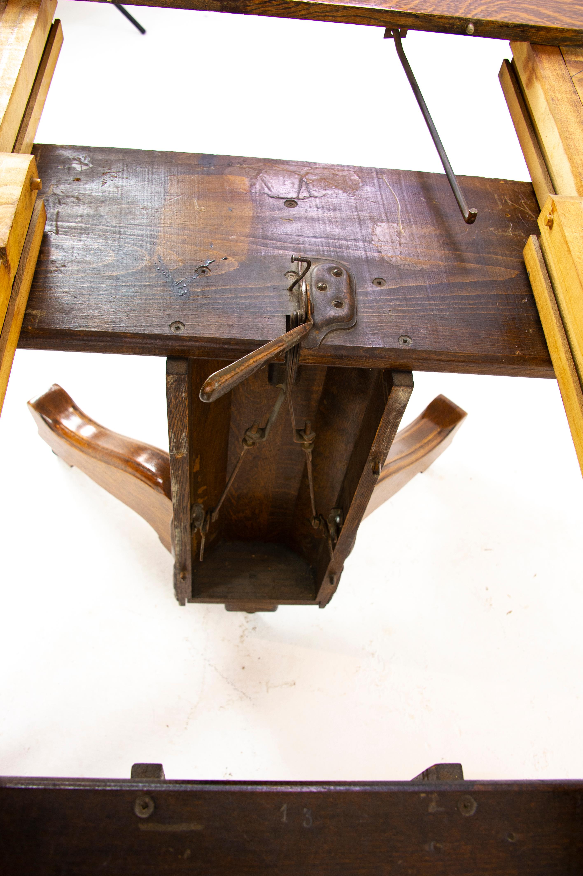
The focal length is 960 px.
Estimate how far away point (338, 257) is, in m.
0.929
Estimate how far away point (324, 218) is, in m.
0.956
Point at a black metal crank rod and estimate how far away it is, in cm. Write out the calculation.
Pixel: (432, 129)
Edge pixels: (390, 29), (471, 223)
Apparent size = sqrt((471 - 390)**2 + (223 - 29)**2) = 210 px
True size ~ 21.0 cm
Distance from the camera = focal length * true size / apparent size = 960 * 21.0 / 210 = 96.0 cm
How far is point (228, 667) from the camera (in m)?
1.354
